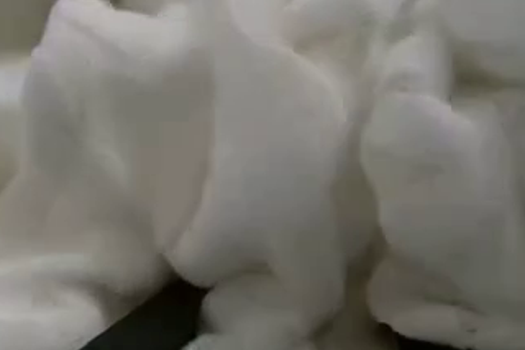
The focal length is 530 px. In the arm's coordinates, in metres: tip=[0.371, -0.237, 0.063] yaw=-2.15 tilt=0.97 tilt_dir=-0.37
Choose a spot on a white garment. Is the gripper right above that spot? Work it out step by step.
White garment: at (266, 329)
Spot straight below the gripper: (296, 298)
Gap right in the image: about -0.001 m
Gap up in the image: about -0.015 m
Image right, in the arm's axes = (cos(yaw), sin(yaw)) = (cos(-2.15), sin(-2.15)) = (-0.547, -0.837)
Image up, in the arm's axes = (-sin(yaw), cos(yaw)) = (0.837, -0.547)
Move = gap right * image right + gap up * image up = -0.001 * (-0.547, -0.837) + (-0.015) * (0.837, -0.547) = (-0.012, 0.009) m
New position = tip + move = (0.371, -0.237) + (-0.012, 0.009) = (0.359, -0.228) m
Length of the move = sqrt((-0.012)^2 + 0.009^2) = 0.015 m
Lined up (within 0.02 m)? 0.015 < 0.02, so yes
